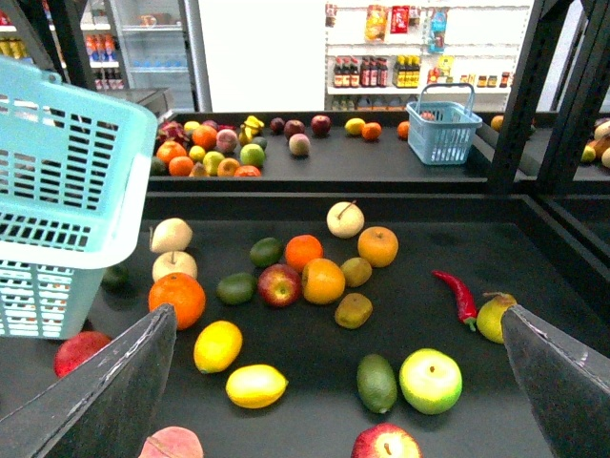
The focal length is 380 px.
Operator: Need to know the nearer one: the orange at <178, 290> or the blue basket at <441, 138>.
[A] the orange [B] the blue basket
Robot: [A] the orange
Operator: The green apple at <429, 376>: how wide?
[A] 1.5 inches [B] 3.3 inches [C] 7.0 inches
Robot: [B] 3.3 inches
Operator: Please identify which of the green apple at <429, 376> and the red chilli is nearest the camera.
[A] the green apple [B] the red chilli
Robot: [A] the green apple
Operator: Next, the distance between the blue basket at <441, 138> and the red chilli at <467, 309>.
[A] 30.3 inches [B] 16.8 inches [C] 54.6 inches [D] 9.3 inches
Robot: [A] 30.3 inches
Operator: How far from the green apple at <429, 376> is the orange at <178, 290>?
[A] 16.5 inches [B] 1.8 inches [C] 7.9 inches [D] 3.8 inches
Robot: [A] 16.5 inches
